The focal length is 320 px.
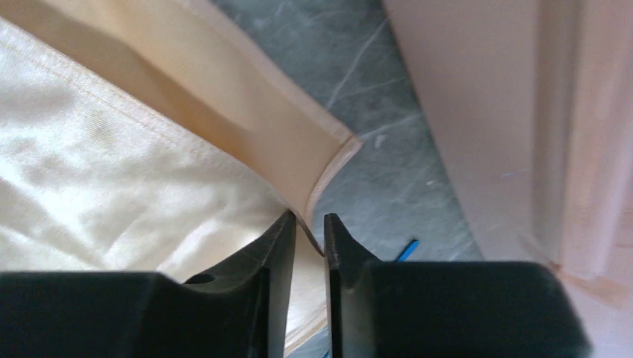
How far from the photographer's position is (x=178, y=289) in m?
0.040

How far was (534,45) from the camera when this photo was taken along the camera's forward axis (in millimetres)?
99

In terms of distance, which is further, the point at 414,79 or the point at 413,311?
the point at 414,79

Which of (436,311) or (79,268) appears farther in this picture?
(79,268)

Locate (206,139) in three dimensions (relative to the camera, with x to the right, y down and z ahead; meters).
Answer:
(-0.054, -0.018, 0.149)

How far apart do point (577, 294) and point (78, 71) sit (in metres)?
0.271

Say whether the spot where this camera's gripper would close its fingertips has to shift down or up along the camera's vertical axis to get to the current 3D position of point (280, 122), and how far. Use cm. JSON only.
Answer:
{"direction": "up", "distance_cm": 4.7}

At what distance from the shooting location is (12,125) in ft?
0.371

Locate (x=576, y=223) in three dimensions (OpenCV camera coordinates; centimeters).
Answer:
(11.3, 2.0, 14.2)

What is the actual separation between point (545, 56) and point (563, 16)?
0.052 ft

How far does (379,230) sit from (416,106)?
0.100m

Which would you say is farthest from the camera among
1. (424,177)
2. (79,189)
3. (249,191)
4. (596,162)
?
(424,177)

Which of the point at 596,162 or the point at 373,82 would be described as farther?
the point at 373,82

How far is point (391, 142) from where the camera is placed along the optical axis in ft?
0.715

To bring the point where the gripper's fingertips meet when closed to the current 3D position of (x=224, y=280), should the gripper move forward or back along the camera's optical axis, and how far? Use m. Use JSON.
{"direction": "back", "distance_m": 0.078}

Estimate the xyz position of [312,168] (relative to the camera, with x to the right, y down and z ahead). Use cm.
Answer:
(-0.6, -0.5, 19.0)

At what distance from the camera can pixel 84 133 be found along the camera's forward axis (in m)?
0.123

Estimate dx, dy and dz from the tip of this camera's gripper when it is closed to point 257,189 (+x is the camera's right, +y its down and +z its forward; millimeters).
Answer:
(-28, -13, 18)

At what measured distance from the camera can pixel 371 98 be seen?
0.630 ft

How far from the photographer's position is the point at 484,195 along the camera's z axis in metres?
0.222

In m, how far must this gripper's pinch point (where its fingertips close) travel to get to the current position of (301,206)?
0.049

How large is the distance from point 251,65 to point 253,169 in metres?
0.051

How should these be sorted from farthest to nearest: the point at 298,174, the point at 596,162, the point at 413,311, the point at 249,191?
the point at 298,174
the point at 249,191
the point at 596,162
the point at 413,311

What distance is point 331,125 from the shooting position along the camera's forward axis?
18.5 cm

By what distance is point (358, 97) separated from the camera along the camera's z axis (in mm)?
187

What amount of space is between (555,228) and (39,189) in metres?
0.231

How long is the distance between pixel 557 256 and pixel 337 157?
0.135 meters
